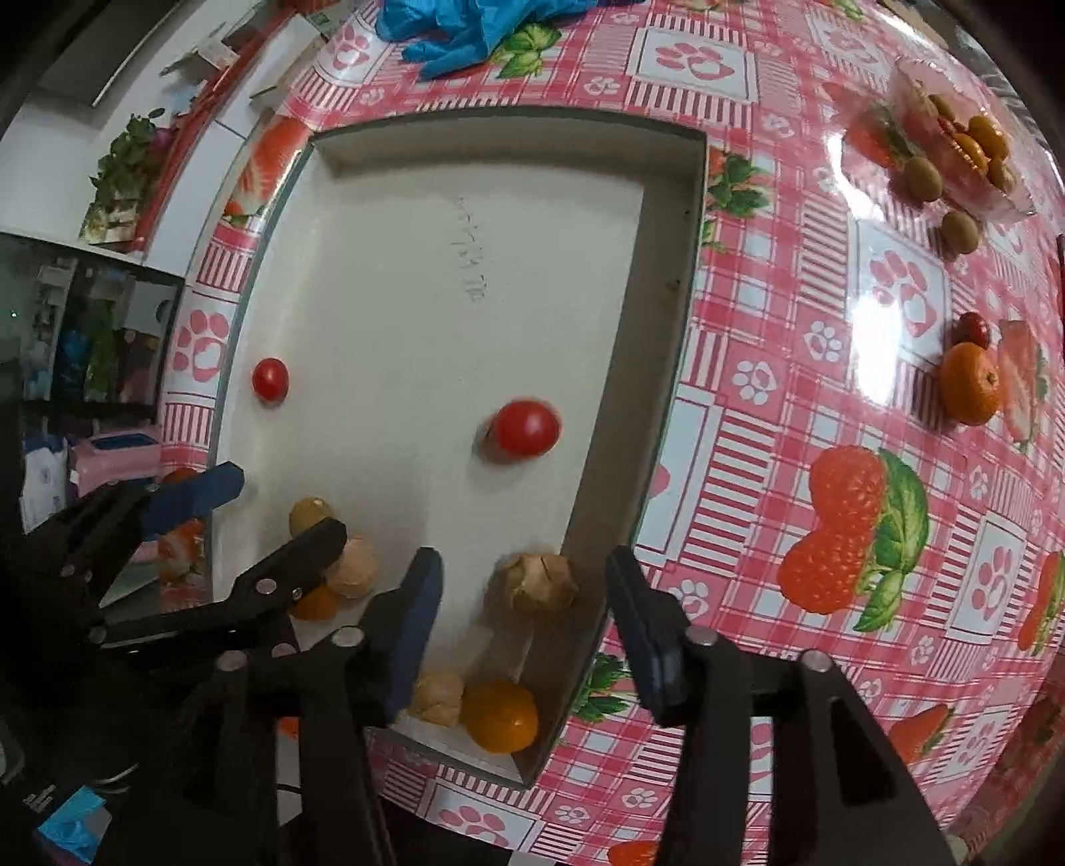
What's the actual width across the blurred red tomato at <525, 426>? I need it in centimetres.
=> ~2.6 cm
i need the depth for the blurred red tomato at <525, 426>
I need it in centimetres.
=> ~14.9 cm
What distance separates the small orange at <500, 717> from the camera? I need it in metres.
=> ~0.148 m
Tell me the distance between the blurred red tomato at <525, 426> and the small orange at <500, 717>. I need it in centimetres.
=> ~12.1 cm
